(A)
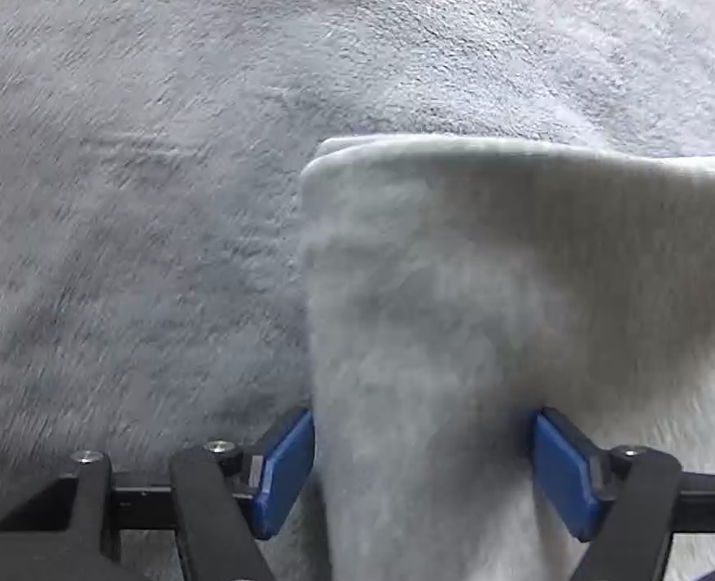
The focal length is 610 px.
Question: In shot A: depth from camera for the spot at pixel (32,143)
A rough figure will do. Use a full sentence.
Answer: The spot at pixel (32,143) lies at roughly 14 cm from the camera.

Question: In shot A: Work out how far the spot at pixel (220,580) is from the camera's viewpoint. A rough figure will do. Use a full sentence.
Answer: Relative to the camera, the spot at pixel (220,580) sits at a depth of 7 cm.

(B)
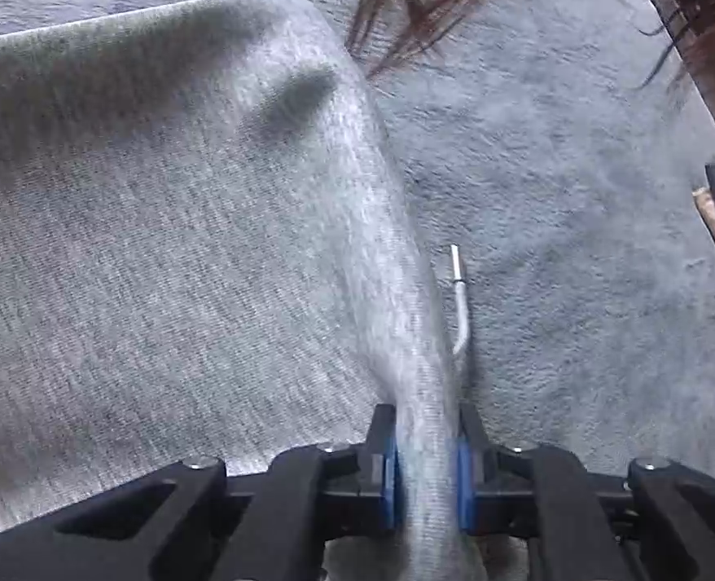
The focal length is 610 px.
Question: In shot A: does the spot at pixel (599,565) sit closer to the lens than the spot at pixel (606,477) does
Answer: yes

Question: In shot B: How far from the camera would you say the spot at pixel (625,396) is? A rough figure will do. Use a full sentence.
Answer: In camera coordinates, the spot at pixel (625,396) has a depth of 37 cm.

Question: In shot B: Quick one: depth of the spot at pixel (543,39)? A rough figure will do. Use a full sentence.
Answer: The distance between the lens and the spot at pixel (543,39) is 48 cm.

